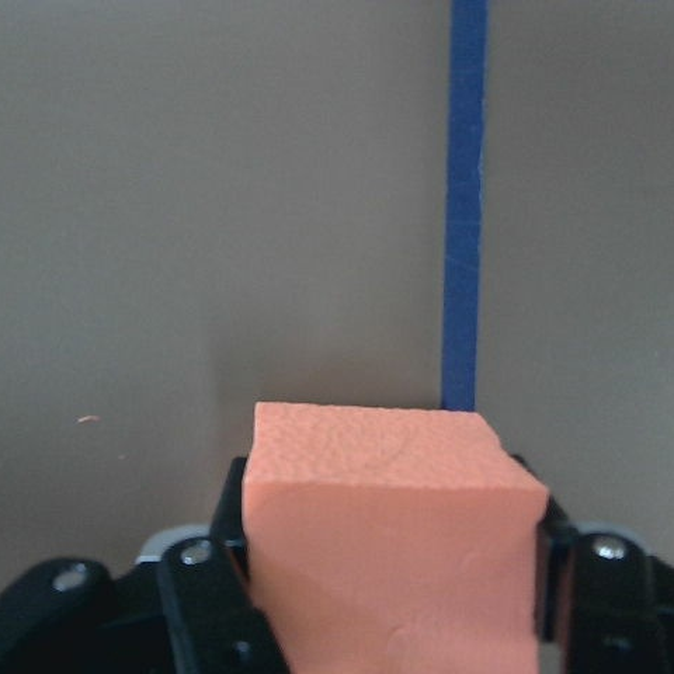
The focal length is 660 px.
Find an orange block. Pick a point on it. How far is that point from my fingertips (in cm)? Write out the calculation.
Where the fingertips would meet: at (378, 494), depth: about 15.9 cm
Orange block: at (391, 520), depth: about 11.5 cm
Ahead = object depth - fingertip depth = 11.5 - 15.9 = -4.4 cm
Right of the fingertips: about -0.1 cm
Down from the fingertips: about -0.6 cm
Total distance = sqrt(ahead^2 + right^2 + down^2) = sqrt((-4.4)^2 + (-0.1)^2 + (-0.6)^2) = 4.4 cm
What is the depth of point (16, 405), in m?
0.165
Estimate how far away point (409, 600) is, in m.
0.118
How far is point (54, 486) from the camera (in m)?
0.168
